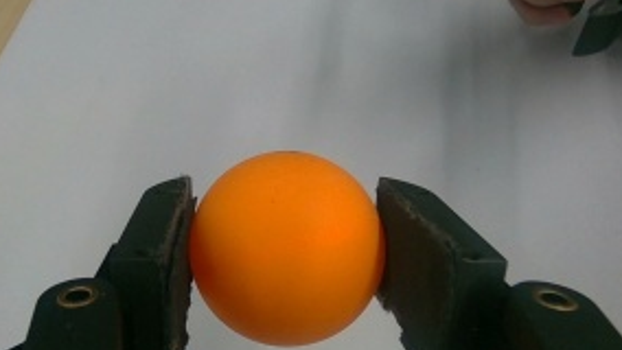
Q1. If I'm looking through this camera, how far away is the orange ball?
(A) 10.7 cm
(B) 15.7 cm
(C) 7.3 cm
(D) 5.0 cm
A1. C

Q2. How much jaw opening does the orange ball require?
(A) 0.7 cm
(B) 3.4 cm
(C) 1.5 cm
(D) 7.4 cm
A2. B

